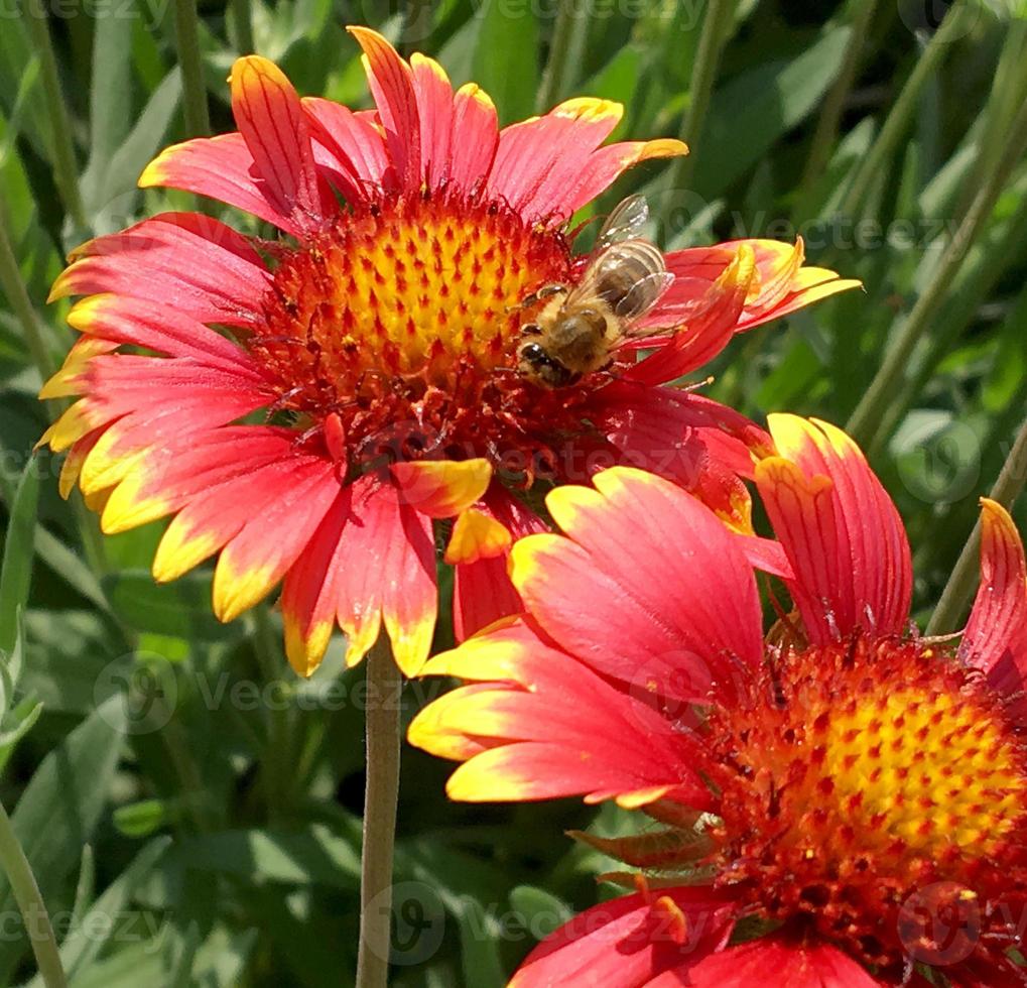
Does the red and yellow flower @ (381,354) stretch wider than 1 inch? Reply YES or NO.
YES

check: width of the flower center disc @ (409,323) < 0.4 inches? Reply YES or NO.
NO

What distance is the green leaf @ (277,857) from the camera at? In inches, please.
Close to 8.7 inches.

